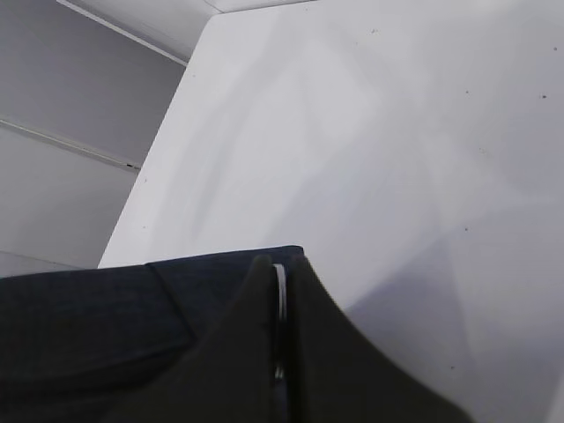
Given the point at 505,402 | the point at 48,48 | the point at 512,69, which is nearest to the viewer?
the point at 505,402

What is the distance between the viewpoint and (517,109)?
0.684ft

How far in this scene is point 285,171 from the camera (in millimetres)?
359

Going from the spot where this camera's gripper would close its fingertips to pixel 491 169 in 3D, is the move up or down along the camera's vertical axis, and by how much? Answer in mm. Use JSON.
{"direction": "up", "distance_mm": 38}

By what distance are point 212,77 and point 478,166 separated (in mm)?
448

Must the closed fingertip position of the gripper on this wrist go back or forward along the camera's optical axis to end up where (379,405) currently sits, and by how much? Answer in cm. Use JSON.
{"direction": "back", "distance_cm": 6.3}

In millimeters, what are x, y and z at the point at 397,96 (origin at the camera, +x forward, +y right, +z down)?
(279, 73, -63)

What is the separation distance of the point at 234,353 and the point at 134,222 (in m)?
0.65

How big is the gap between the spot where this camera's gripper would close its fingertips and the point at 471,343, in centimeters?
11.3

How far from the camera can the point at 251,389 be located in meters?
0.06

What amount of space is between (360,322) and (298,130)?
0.586ft

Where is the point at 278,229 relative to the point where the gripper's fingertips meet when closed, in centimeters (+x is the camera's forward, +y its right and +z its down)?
(21.4, -0.3, 0.1)

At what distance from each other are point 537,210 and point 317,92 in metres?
0.21

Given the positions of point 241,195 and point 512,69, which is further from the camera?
point 241,195

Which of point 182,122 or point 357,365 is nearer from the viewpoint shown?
point 357,365

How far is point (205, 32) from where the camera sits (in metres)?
0.69

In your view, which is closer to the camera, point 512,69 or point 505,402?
point 505,402

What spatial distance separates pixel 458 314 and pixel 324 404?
6.30 inches

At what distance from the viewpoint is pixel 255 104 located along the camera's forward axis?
1.481 feet

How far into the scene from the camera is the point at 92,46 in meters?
1.04

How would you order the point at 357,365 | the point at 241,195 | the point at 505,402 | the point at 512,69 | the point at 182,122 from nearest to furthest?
1. the point at 357,365
2. the point at 505,402
3. the point at 512,69
4. the point at 241,195
5. the point at 182,122

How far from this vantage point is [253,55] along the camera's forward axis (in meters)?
0.50

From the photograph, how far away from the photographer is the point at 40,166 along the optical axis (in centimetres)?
104.1

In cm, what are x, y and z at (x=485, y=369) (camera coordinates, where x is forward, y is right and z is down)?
(17.9, 8.3, 7.2)

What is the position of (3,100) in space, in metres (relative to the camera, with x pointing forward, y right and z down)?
(0.981, -0.630, -0.214)

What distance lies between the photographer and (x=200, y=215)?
18.56 inches

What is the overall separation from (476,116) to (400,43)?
9.4cm
